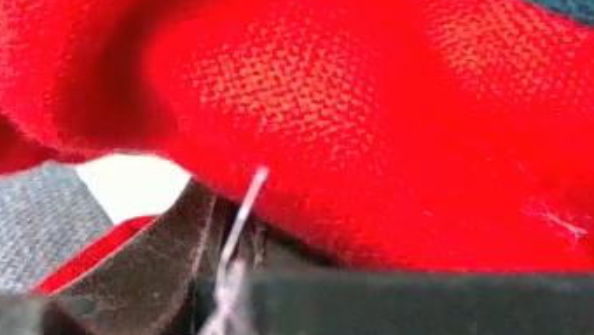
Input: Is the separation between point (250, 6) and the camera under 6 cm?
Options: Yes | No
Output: No
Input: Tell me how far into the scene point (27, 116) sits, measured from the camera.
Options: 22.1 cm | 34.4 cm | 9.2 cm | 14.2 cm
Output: 9.2 cm
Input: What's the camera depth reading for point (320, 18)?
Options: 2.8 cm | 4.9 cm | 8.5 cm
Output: 8.5 cm
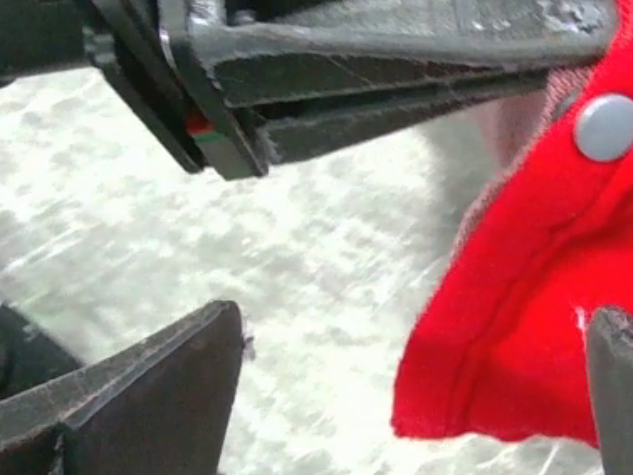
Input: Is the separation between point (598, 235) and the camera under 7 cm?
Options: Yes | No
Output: No
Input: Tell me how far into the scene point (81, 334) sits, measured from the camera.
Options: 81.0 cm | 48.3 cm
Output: 48.3 cm
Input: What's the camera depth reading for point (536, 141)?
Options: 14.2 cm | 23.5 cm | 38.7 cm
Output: 14.2 cm
